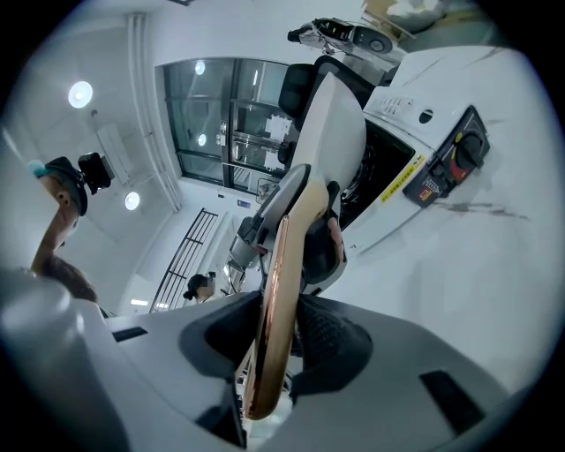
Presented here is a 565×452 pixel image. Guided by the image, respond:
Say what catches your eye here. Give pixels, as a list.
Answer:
- bowl (340, 132)
- black knob (469, 148)

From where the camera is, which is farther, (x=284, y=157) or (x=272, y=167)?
(x=272, y=167)

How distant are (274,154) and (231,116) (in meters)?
1.36

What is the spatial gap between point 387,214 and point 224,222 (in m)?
4.96

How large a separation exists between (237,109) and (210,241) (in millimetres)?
3723

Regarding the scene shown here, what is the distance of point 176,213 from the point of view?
14.519 ft

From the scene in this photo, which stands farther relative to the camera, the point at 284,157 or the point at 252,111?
the point at 252,111

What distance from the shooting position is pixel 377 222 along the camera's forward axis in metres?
0.18

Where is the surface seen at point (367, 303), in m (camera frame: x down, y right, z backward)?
(0.135, 0.160, -0.197)

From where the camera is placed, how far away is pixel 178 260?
3.61 meters

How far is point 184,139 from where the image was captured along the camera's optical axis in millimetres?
2960

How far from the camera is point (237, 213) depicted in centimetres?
474.3

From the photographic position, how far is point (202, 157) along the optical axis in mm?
3414

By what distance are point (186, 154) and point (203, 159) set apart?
587mm

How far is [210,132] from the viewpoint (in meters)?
2.80

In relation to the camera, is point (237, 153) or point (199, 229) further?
point (199, 229)

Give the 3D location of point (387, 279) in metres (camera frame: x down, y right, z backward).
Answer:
(0.082, 0.177, -0.174)

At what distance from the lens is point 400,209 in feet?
0.49
